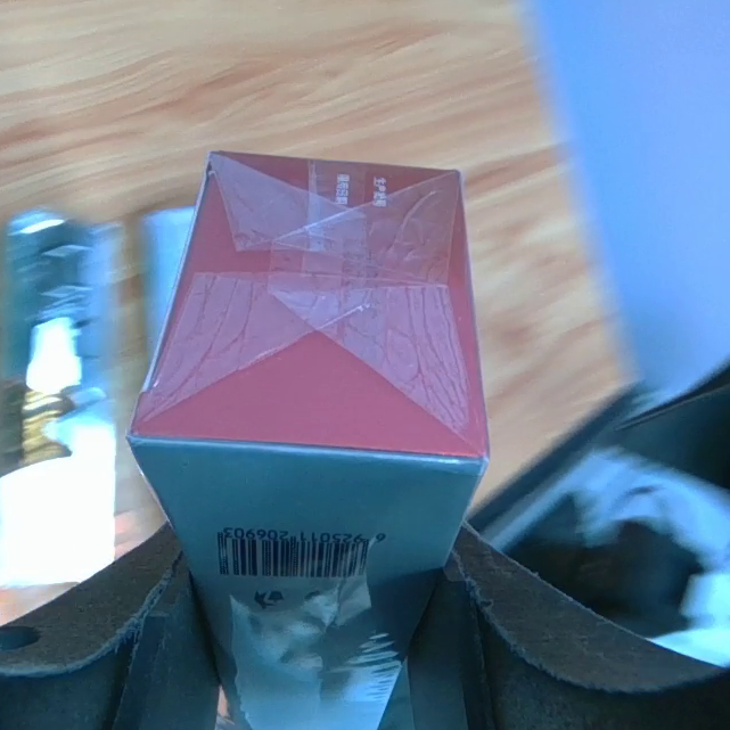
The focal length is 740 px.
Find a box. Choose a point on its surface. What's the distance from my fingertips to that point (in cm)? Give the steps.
Where the fingertips would meet: pixel (318, 498), depth ≈ 14.9 cm
Box: pixel (309, 428), depth ≈ 7.8 cm
Forward = object depth - fingertip depth = 7.8 - 14.9 = -7.1 cm
Right of the fingertips ≈ -0.1 cm
Down from the fingertips ≈ -1.6 cm
Straight-line distance = sqrt(forward^2 + right^2 + down^2) = sqrt((-7.1)^2 + (-0.1)^2 + (-1.6)^2) = 7.3 cm
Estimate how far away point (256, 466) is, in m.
0.079
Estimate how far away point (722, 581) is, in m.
0.539
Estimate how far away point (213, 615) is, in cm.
10.6
